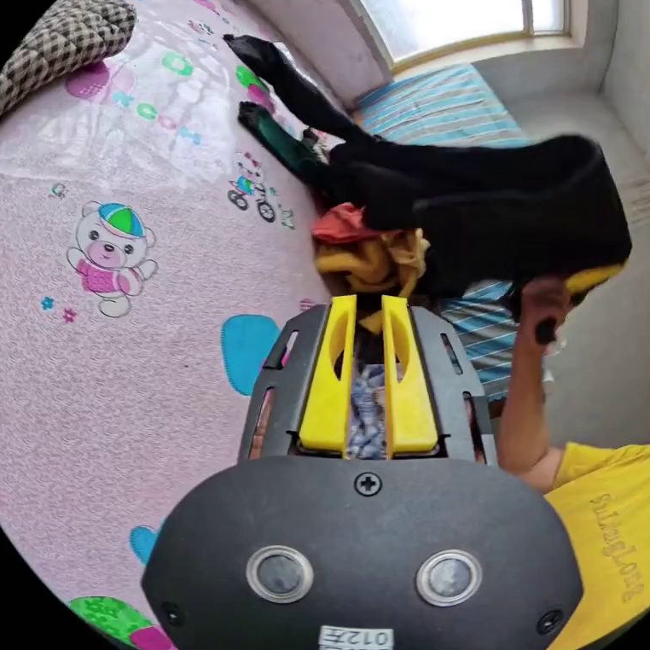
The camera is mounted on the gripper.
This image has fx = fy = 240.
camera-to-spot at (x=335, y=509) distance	4.6cm
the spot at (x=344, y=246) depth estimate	56.2cm
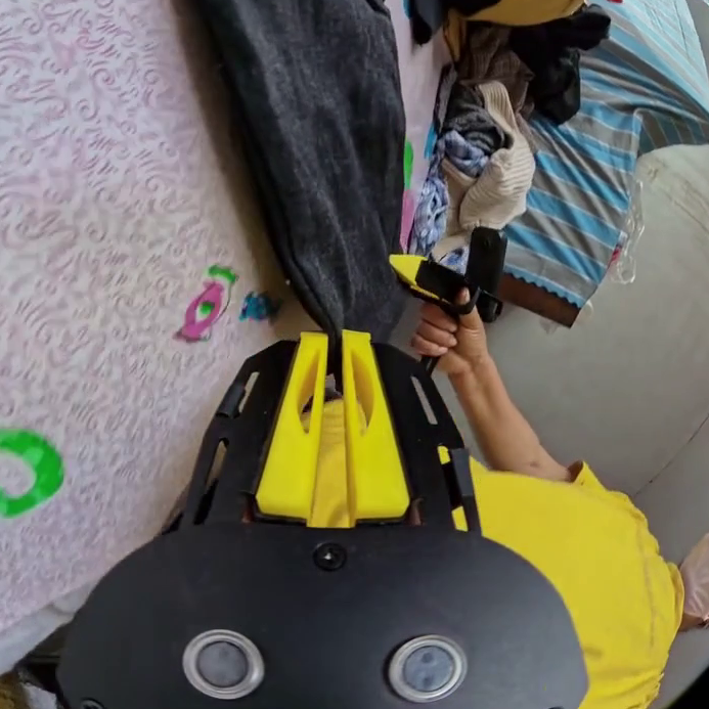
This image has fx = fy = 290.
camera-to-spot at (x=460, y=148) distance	41.5cm
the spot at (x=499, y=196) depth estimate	46.1cm
